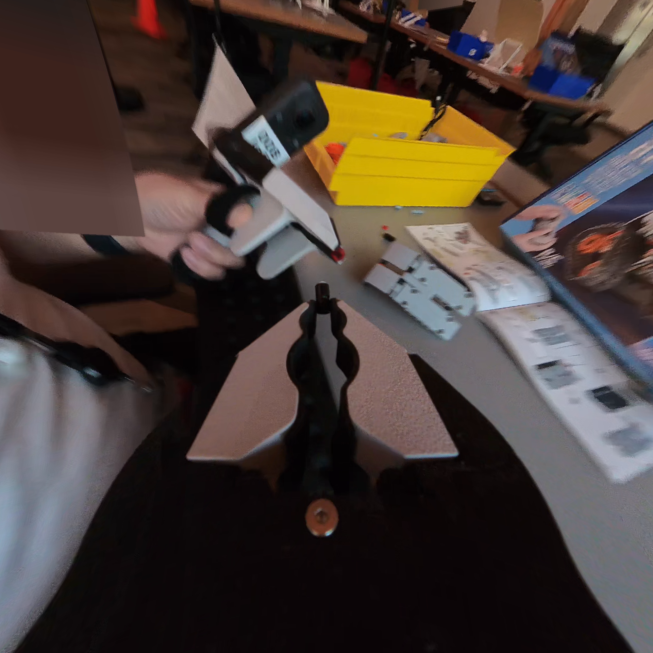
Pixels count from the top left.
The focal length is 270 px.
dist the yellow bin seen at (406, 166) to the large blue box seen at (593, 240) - 0.249 meters
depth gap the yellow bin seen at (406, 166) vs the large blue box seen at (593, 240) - 0.070 meters
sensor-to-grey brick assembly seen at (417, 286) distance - 0.290 meters
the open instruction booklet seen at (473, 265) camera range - 0.366 meters
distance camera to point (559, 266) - 0.340 meters
